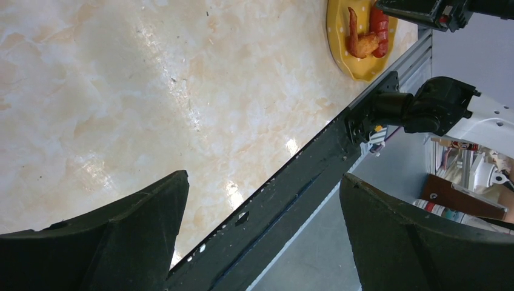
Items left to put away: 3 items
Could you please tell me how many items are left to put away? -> 3 items
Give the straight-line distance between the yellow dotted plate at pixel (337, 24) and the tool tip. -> 327 millimetres
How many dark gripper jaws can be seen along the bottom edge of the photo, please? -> There are two dark gripper jaws.
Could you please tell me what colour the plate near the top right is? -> It is yellow.
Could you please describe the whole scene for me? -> A pale, marble-patterned tabletop with a dark edge fills much of the view, and dark gripper jaws show at the bottom. A plate holding some reddish and orange-brown items sits near the top right, beside dark robotic-looking parts. Beyond the table there is a grey floor with some clutter at the right.
